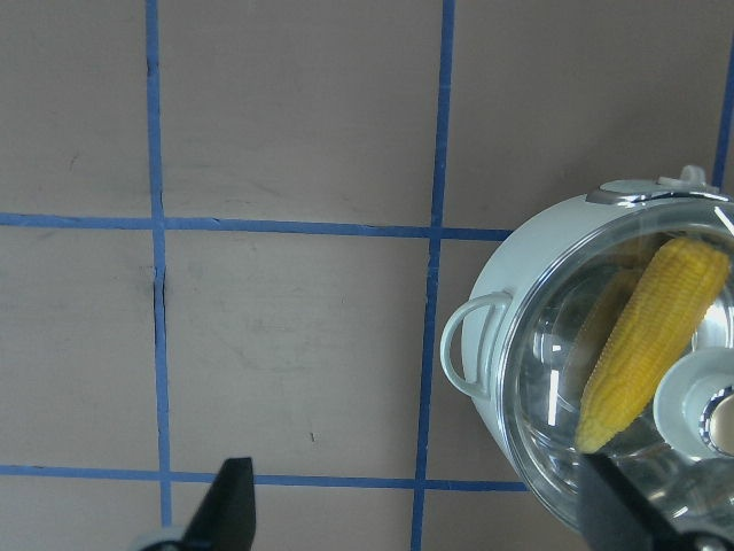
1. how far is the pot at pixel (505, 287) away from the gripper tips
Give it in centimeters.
22.5 centimeters
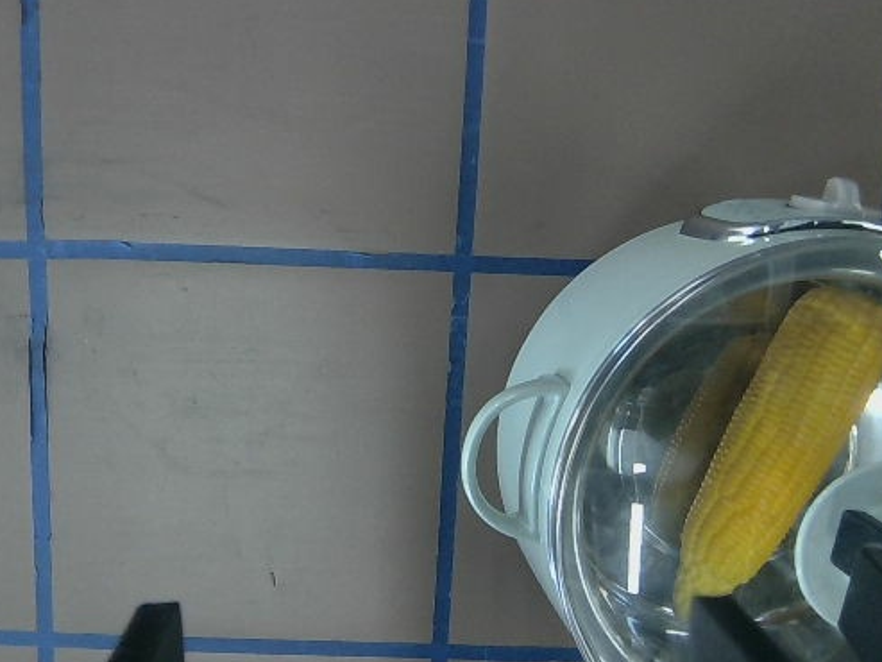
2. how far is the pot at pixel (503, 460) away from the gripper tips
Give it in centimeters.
26.1 centimeters
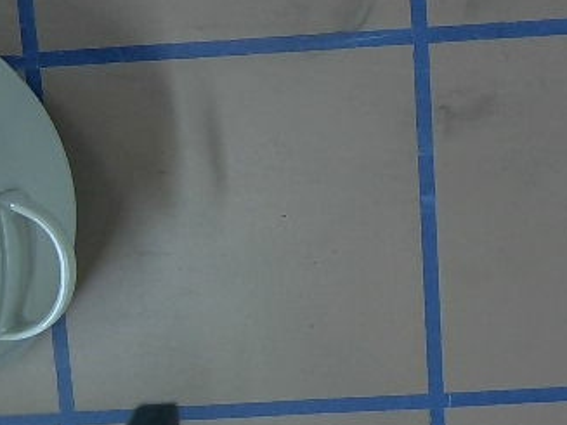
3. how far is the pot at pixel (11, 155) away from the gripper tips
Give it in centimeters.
34.1 centimeters
